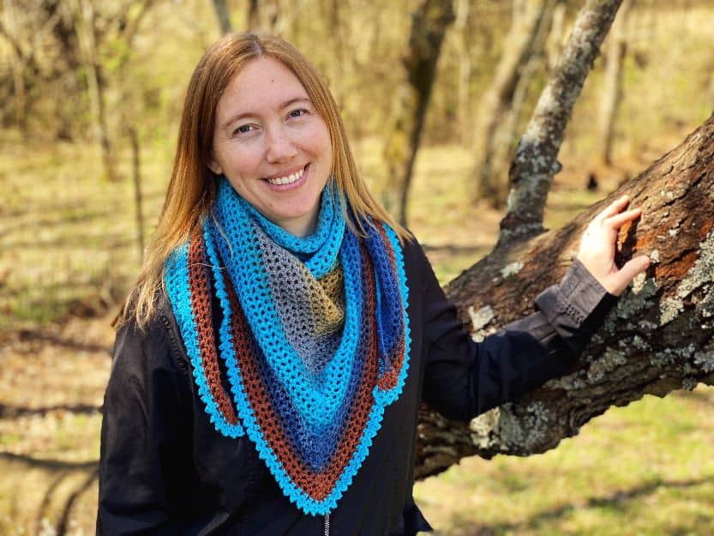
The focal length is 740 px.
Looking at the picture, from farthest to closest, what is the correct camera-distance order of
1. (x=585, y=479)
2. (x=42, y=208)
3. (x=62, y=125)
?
(x=62, y=125) → (x=42, y=208) → (x=585, y=479)

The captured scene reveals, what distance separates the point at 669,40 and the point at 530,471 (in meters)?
13.8

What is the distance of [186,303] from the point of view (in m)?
1.68

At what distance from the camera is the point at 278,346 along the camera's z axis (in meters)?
1.72

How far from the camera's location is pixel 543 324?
2010 millimetres

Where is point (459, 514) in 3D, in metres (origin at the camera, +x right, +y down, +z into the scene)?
(0.56, 1.34, 4.03)

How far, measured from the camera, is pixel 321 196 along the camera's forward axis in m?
1.96

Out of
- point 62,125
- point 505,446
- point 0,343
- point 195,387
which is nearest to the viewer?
point 195,387

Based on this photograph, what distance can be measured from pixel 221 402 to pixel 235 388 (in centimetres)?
5

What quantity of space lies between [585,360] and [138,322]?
1.17m

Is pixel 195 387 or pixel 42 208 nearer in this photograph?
pixel 195 387

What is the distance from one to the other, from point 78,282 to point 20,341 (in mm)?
1296

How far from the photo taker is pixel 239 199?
71.3 inches

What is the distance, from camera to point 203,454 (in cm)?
168

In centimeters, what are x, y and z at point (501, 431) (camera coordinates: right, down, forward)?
(44, 49, 222)

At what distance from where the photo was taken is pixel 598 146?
14.4 meters

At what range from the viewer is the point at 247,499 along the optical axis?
1710 mm

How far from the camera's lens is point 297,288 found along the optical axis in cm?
175

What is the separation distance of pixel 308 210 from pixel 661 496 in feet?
10.3

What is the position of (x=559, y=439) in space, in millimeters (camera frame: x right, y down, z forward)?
(599, 507, 2184)

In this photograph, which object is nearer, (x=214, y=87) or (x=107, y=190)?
(x=214, y=87)

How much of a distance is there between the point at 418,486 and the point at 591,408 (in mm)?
2441

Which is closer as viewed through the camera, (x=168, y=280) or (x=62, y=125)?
(x=168, y=280)
